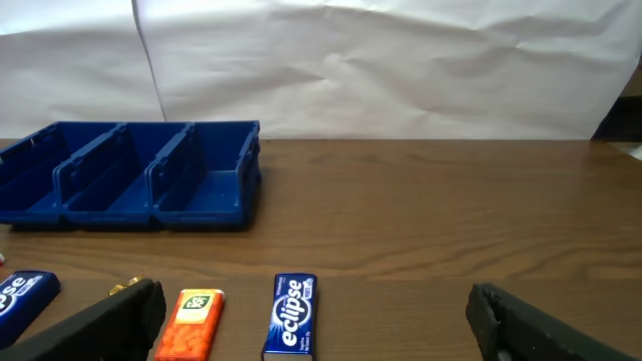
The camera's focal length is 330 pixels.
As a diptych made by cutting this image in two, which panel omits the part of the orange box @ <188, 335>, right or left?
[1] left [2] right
[2]
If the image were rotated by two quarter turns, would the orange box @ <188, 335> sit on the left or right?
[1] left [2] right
[2]
